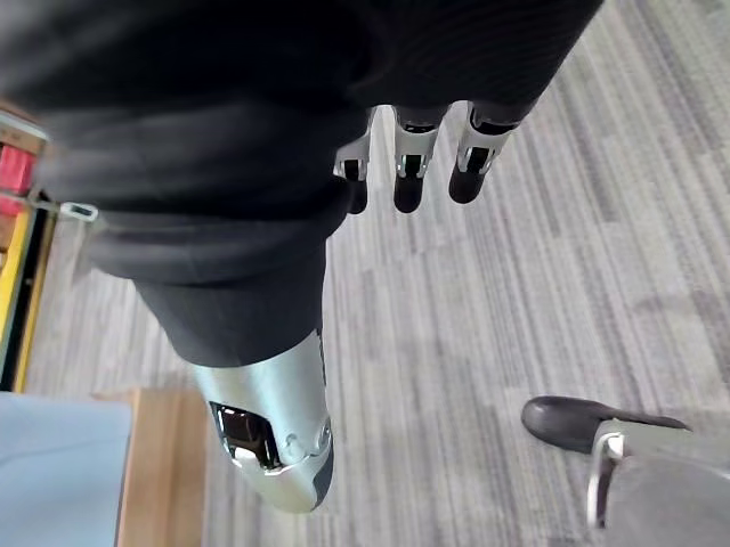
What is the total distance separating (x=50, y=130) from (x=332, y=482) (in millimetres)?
771

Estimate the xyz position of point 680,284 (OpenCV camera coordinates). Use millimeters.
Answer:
(437, -2, 469)

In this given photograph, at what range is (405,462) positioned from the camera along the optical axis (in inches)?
24.29

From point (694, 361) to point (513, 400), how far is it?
8.98 inches

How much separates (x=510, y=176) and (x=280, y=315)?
26.54 inches

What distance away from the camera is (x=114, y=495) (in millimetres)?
793

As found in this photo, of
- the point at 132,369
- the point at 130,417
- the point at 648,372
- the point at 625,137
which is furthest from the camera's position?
the point at 132,369

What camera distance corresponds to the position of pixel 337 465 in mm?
697

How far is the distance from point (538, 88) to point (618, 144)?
639mm

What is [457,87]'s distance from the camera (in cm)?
5.6

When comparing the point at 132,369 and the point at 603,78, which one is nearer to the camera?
the point at 603,78

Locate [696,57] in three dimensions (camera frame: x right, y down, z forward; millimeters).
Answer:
(512, -344, 511)

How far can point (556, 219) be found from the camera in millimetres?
573

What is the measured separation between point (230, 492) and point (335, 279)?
0.593 m

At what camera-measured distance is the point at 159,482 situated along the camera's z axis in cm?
86.0

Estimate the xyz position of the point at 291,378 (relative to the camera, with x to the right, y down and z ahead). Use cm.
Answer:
(-1.3, 1.8, 6.7)

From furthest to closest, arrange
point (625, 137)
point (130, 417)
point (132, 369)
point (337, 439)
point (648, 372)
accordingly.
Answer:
point (132, 369) > point (130, 417) > point (337, 439) > point (625, 137) > point (648, 372)

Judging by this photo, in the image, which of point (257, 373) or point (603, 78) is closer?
point (257, 373)

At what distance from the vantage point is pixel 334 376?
750 millimetres

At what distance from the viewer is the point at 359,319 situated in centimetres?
74.7

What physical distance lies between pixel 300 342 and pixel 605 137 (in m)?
0.692

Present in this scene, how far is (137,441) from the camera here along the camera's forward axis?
2.767 ft

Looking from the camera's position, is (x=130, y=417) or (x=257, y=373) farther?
(x=130, y=417)
